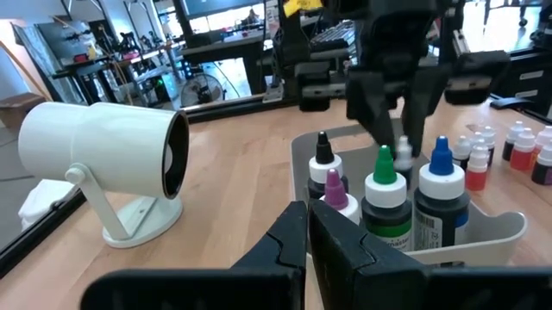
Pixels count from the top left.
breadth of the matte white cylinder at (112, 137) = 3.6 inches.
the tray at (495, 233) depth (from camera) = 7.2 inches.
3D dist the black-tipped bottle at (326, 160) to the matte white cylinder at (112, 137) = 8.7 inches.
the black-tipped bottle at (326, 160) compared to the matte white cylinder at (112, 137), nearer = The black-tipped bottle.
